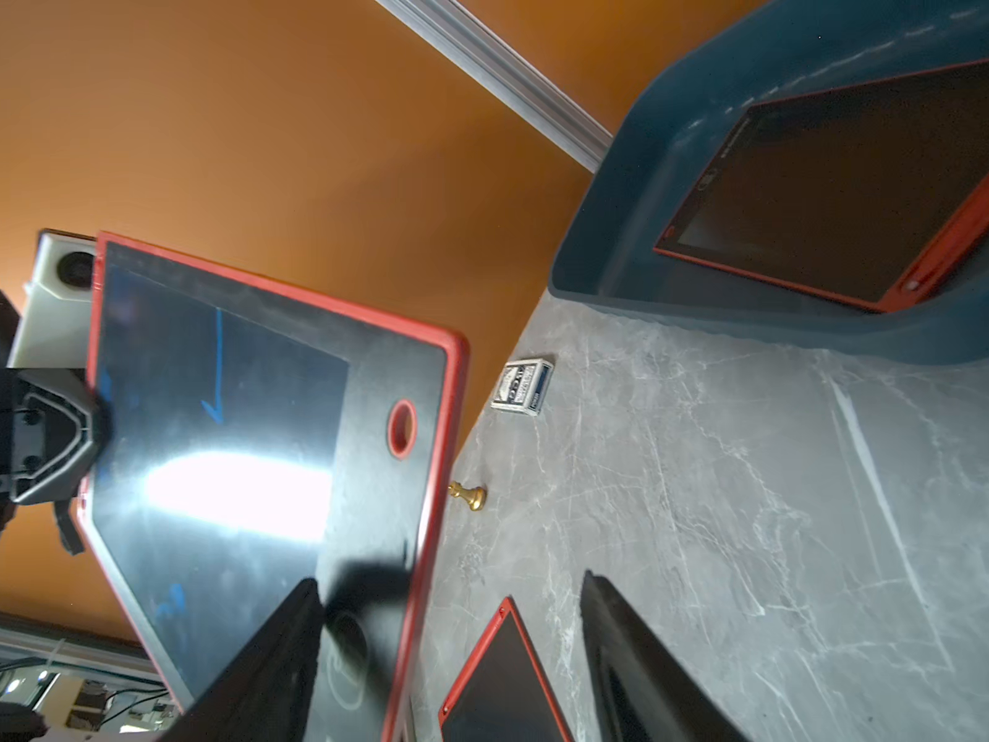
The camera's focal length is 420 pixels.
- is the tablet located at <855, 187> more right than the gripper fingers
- Yes
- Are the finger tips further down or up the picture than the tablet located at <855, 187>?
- In the picture, the finger tips appear further down.
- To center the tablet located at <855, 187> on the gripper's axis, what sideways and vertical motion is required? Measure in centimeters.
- Go 26.2 centimeters right and 6.2 centimeters up.
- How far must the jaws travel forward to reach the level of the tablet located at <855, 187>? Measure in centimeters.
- 23.2 centimeters in the pointing direction.
